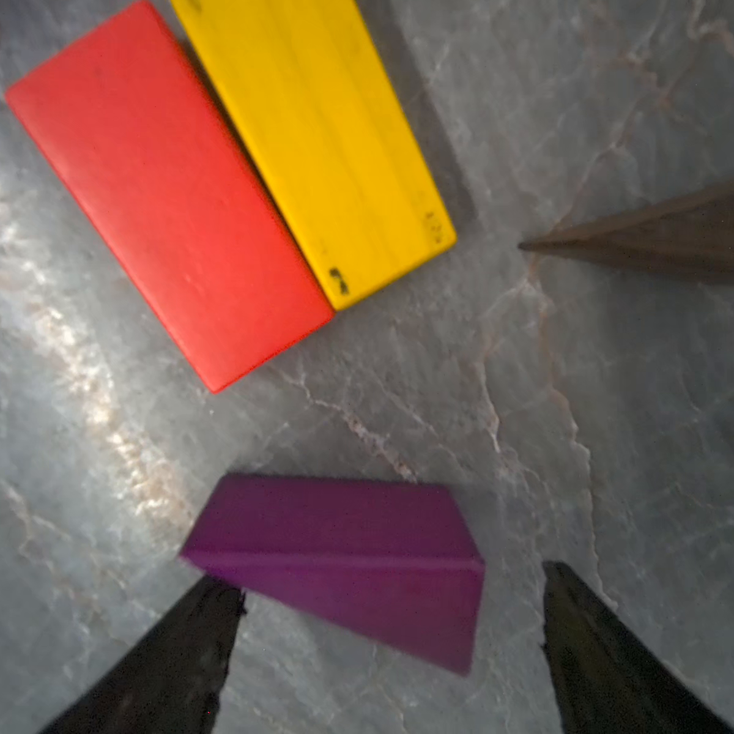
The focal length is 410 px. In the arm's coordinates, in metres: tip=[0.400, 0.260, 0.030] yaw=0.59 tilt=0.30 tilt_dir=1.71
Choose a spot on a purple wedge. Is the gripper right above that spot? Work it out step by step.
Purple wedge: at (355, 559)
Spot straight below the gripper: (376, 544)
Offset right in the picture ≈ -0.007 m
Offset up in the picture ≈ 0.016 m (measured parallel to the ground, though from here the point appears below the landing spot)
Picture right, in the arm's axes = (cos(yaw), sin(yaw)) = (cos(0.59), sin(0.59)) = (0.831, 0.556)
Picture up, in the arm's axes = (-sin(yaw), cos(yaw)) = (-0.556, 0.831)
Move = offset right × picture right + offset up × picture up = -0.007 × (0.831, 0.556) + 0.016 × (-0.556, 0.831) = (-0.015, 0.009) m
Target = tip + move = (0.400, 0.260) + (-0.015, 0.009) = (0.385, 0.269) m
Distance to move = √((-0.015)² + 0.009²) = 0.017 m
Lined up (within 0.02 m)? 0.017 < 0.02, so yes
